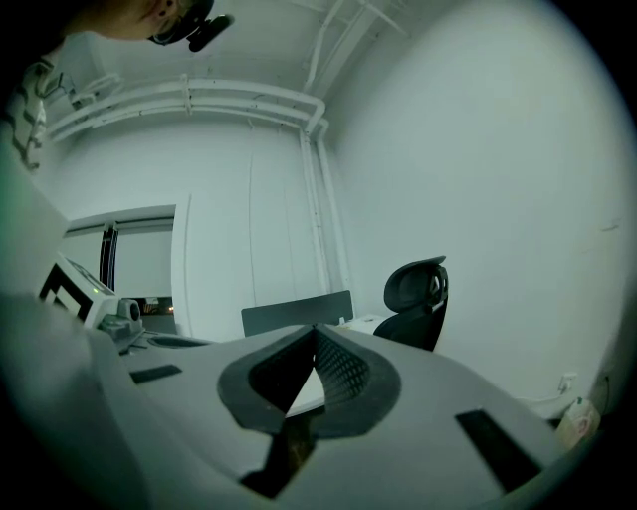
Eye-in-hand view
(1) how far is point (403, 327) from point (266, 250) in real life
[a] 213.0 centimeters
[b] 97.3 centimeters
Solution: b
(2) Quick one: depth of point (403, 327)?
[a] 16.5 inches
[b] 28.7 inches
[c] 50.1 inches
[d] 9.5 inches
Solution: a
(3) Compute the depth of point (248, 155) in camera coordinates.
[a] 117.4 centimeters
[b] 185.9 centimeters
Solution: a
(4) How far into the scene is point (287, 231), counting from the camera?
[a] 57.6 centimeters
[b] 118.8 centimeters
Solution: b
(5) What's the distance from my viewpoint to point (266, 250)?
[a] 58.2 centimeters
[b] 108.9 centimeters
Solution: b
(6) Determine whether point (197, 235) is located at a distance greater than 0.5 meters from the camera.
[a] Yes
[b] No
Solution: a
